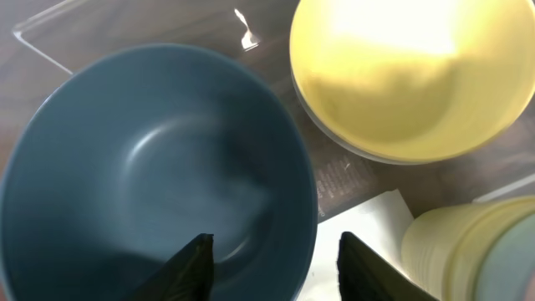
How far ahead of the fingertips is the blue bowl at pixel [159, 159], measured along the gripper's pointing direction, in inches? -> I'd say 3.7 inches.
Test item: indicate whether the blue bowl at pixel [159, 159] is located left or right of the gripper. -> Should be left.
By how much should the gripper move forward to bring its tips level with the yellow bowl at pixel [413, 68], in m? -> 0.110 metres in the pointing direction.
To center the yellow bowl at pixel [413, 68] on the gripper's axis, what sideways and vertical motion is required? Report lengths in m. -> Shift 0.094 metres right and 0.044 metres up.
